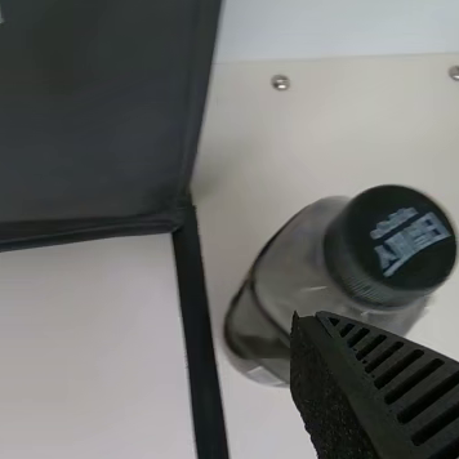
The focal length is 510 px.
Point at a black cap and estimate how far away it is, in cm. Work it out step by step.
Position in the image: (392, 241)
Endpoints: (346, 292), (435, 204)
Apparent size = sqrt((435 - 346)**2 + (292 - 204)**2) = 125 px
Real size ~ 4.0 cm
Depth = focal length * real size / apparent size = 510 * 4.0 / 125 = 16.3 cm
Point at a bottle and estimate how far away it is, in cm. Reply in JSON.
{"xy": [366, 258], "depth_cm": 16.0}
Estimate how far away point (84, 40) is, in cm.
16.8
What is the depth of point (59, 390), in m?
0.305
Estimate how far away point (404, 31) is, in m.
0.366
